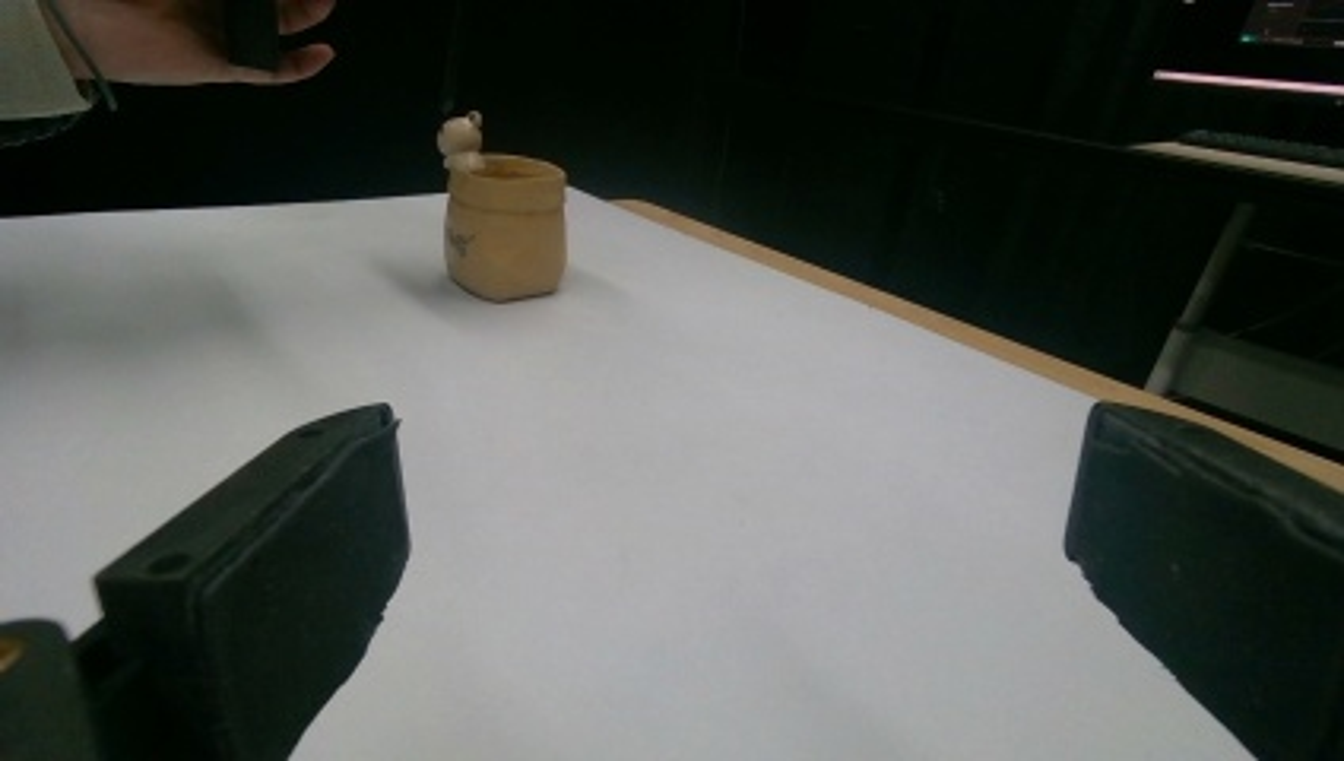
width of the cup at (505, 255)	2.8 inches
